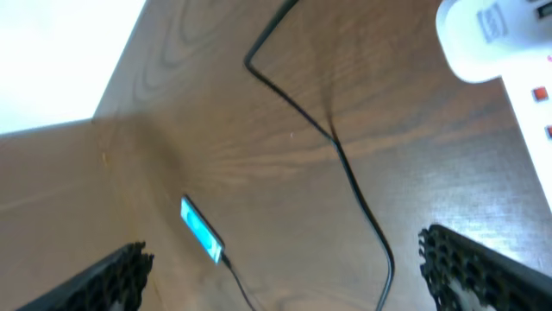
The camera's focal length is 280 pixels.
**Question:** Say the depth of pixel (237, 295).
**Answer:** 562 millimetres

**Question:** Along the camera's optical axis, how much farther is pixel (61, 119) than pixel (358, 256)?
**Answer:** 617 millimetres

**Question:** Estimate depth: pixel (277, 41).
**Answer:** 305 millimetres

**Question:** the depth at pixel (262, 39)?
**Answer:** 319 millimetres

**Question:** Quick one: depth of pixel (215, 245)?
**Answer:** 555 millimetres

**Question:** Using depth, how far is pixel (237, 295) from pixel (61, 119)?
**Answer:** 835 millimetres

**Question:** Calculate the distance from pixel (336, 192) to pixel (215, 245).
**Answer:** 340 millimetres

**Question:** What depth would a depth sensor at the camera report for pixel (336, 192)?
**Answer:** 306 millimetres

